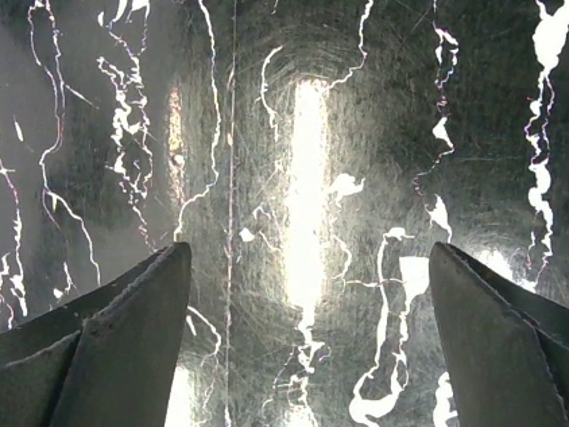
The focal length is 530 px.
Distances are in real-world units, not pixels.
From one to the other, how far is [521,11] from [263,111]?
0.109 meters

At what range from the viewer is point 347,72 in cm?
21.0

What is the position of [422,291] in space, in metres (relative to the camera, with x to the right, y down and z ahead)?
(0.059, 0.033, 0.226)

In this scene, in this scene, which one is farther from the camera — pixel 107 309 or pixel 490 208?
pixel 490 208

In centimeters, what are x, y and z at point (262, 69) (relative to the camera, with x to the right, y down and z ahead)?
(-0.9, -6.2, 22.4)

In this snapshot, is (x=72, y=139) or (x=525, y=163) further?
(x=72, y=139)

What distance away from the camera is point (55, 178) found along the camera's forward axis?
291 millimetres

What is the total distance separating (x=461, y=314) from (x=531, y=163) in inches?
3.96

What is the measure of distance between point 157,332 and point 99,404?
0.031m

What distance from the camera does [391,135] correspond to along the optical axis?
21.1 centimetres

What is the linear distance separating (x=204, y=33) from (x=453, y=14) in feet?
0.350

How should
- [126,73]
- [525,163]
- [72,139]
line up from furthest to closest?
[72,139], [126,73], [525,163]

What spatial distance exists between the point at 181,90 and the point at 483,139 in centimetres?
13.5

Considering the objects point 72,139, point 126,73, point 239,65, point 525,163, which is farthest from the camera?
point 72,139

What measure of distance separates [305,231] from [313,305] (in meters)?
0.037

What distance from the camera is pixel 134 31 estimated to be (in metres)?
0.244

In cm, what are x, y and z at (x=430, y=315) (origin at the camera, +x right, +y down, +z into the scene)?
(6.3, 4.4, 22.7)

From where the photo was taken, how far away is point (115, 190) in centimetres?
27.7

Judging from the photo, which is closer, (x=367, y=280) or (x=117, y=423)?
(x=117, y=423)

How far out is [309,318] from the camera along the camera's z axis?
0.253 meters

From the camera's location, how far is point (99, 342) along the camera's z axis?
0.089 m

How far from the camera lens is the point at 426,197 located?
21.3 cm

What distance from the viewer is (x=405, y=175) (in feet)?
0.700
